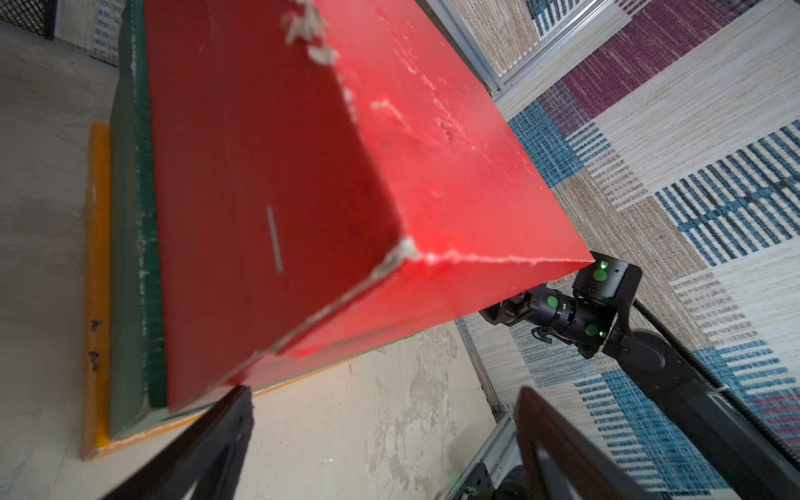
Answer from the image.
Work out how the tool tip must move in its own frame to touch the red box at pixel <303, 172>. [m]
left: 0.019 m, up: 0.072 m, forward: 0.002 m
